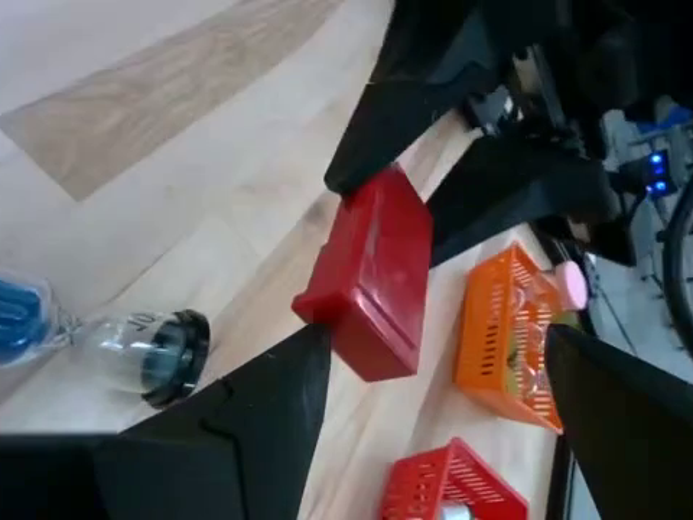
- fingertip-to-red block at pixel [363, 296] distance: 2.1 cm.
